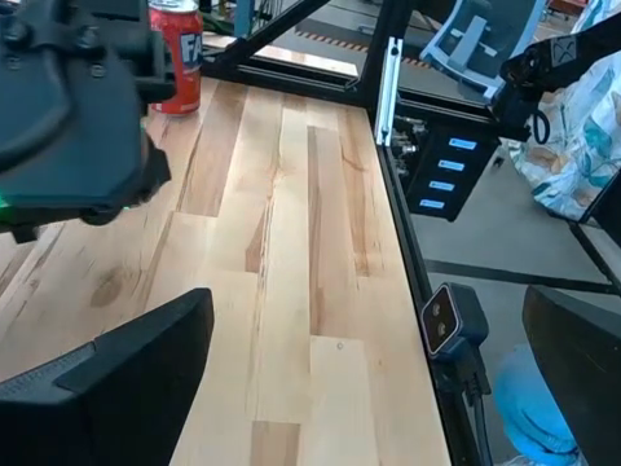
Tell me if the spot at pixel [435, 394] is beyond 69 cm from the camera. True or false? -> False
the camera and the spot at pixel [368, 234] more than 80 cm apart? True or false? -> False
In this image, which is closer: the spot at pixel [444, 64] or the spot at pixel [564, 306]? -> The spot at pixel [564, 306]
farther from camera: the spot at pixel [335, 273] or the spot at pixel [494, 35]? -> The spot at pixel [494, 35]
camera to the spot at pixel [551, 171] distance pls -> 229.0 cm
